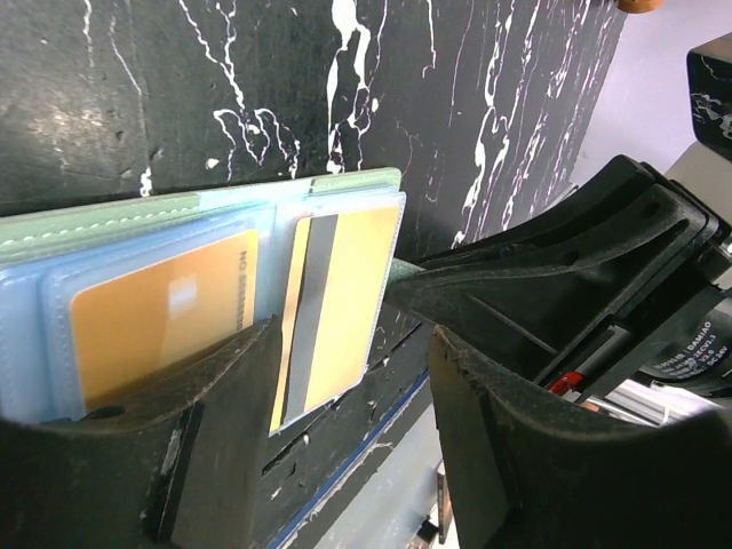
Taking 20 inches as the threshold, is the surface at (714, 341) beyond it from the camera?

No

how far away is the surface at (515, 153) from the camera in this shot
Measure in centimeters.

33.3 centimeters

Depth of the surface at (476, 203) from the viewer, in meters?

0.299 meters

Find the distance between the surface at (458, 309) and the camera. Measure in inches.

8.1 inches

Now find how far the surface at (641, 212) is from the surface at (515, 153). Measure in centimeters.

17.8 centimeters

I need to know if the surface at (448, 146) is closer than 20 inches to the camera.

Yes

